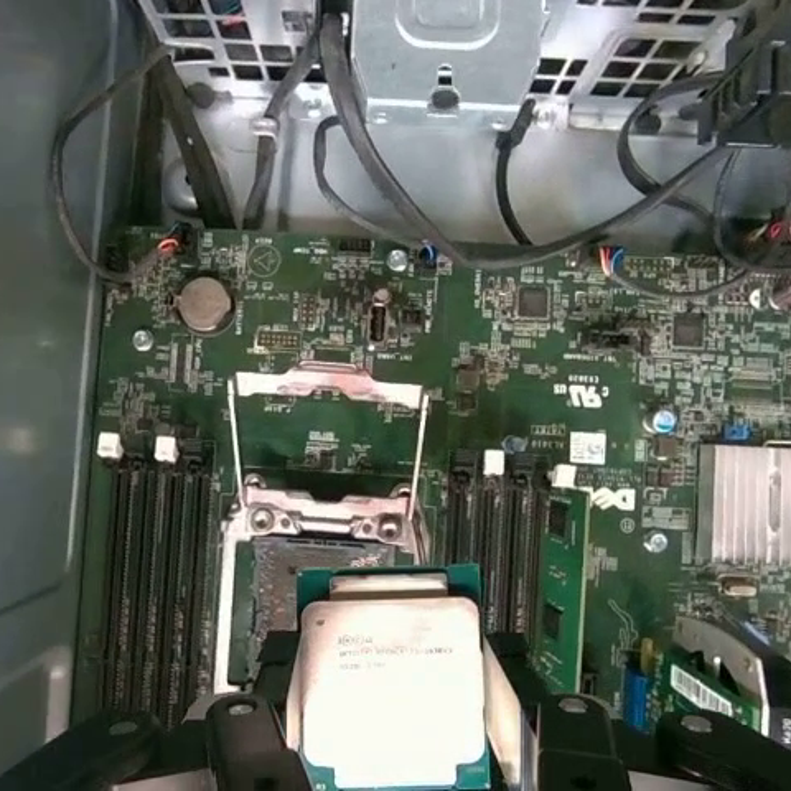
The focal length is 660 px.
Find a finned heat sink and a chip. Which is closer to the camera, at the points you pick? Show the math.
Finned heat sink: at (767, 503), depth: about 22.7 cm
Chip: at (384, 661), depth: about 15.2 cm
Depths: 15.2 < 22.7
Answer: chip
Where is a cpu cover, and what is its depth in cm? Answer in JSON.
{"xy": [327, 388], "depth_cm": 24.4}
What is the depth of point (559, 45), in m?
0.224
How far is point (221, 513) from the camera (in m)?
0.243
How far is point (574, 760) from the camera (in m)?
0.092
